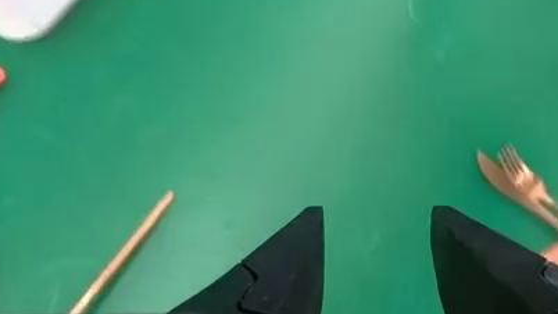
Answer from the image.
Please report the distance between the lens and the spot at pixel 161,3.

Somewhere near 42.5 centimetres.

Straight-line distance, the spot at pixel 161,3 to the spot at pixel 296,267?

approx 40.1 centimetres

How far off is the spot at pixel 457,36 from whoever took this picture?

Around 42.4 centimetres.

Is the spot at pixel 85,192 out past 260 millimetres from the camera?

Yep.

